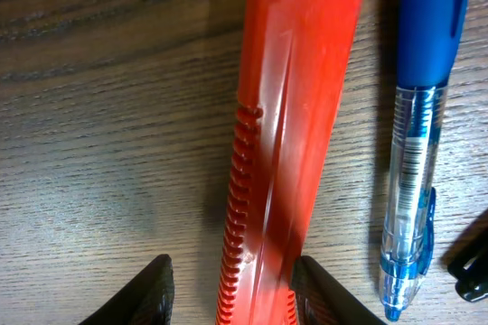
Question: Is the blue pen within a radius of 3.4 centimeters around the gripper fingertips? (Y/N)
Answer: N

